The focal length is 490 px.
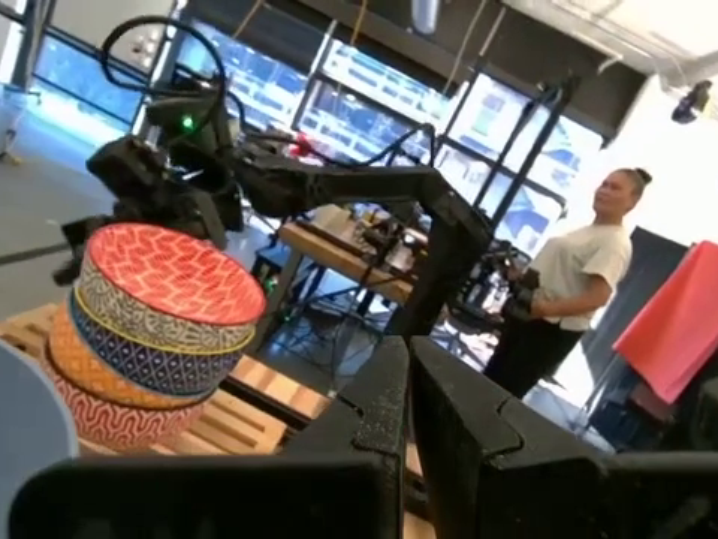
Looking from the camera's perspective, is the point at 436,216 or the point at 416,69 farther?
the point at 416,69

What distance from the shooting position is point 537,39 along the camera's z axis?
454.8 cm

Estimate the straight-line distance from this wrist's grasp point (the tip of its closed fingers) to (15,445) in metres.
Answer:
0.168

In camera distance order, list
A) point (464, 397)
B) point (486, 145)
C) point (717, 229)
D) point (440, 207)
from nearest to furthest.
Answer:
point (464, 397)
point (440, 207)
point (717, 229)
point (486, 145)

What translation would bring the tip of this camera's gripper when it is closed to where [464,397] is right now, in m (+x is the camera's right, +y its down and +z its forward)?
(0.005, 0.000, -0.035)

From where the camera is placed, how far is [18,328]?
405mm

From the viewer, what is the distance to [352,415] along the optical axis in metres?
0.068

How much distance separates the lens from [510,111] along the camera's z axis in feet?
15.279

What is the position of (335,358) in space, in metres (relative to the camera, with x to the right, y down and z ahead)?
(-0.141, 0.549, 2.990)

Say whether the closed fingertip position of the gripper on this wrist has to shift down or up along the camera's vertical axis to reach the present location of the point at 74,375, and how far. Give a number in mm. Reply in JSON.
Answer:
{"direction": "down", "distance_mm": 43}

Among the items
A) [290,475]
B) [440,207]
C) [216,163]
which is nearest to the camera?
[290,475]

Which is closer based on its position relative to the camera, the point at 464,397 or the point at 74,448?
the point at 464,397

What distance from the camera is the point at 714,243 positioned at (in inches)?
137.79

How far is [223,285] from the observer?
0.349 meters

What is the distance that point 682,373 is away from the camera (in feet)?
10.000

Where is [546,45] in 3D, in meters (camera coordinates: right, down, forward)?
(1.780, -2.119, 4.553)

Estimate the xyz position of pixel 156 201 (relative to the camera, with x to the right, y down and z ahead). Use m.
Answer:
(-0.184, -0.062, 0.441)

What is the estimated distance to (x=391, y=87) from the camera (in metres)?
4.696

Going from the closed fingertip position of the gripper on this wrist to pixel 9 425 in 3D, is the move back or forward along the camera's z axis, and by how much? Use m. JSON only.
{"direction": "forward", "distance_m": 0.078}

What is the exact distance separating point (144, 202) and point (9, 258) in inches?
98.20

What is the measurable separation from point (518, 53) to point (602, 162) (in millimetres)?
1334

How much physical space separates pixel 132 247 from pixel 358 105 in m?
4.701

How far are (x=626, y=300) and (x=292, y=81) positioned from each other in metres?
3.633

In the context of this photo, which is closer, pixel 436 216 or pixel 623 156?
pixel 436 216

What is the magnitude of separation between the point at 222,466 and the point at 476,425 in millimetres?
40

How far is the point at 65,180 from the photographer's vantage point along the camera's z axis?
3.790 meters

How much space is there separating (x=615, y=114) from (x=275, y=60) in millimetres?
3333
